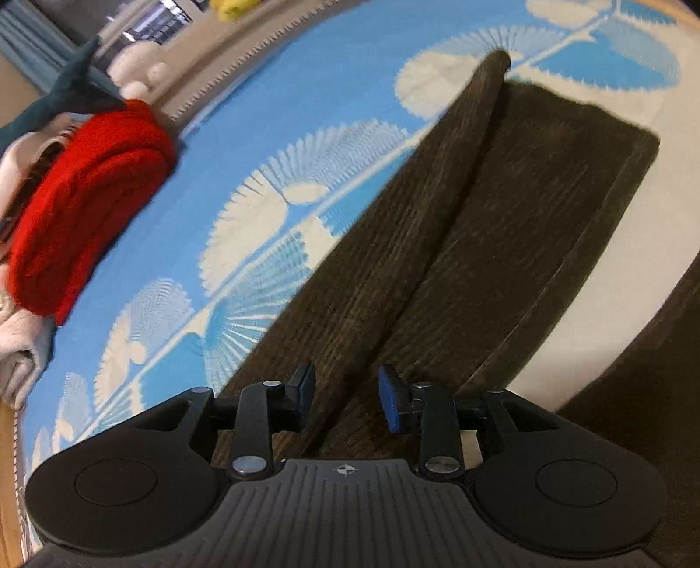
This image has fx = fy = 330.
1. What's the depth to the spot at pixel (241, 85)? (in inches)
26.9
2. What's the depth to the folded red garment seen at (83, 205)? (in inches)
20.0
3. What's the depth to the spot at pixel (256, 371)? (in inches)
7.6
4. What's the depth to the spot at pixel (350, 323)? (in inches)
6.9
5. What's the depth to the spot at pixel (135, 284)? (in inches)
17.7
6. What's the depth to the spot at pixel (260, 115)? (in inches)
19.4
